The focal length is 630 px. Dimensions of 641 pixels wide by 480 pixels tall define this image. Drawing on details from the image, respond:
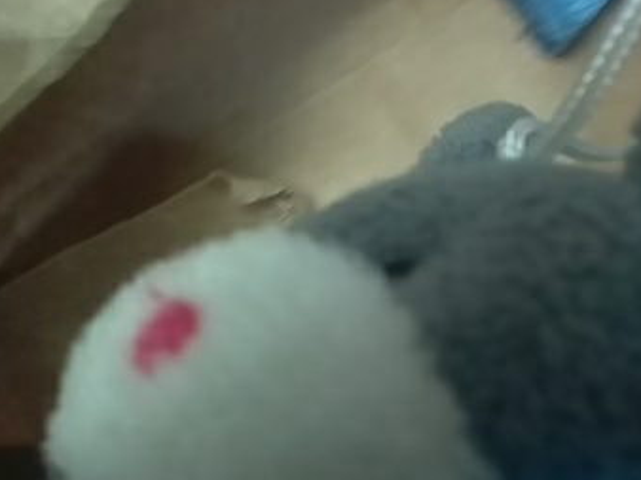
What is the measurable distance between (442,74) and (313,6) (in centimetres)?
3.5

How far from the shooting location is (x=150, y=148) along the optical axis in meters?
0.156

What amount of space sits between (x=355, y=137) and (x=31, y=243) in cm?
8.6

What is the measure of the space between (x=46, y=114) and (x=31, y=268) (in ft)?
0.131

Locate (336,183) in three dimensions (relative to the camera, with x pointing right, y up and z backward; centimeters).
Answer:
(0.4, 1.4, -15.2)

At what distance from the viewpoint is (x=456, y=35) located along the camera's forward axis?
0.498ft

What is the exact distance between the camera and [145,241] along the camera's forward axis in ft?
0.504

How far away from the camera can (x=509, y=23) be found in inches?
5.95

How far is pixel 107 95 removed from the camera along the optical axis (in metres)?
0.149

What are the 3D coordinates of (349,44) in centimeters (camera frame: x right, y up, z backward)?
(0.7, 4.7, -15.2)

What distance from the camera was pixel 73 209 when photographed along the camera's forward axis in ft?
0.516

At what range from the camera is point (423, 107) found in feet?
0.500

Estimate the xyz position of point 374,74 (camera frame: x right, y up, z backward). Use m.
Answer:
(0.013, 0.040, -0.152)

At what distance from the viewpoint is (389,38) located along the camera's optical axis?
15.2 centimetres

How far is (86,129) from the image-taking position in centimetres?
15.2

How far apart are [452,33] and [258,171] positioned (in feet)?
0.189
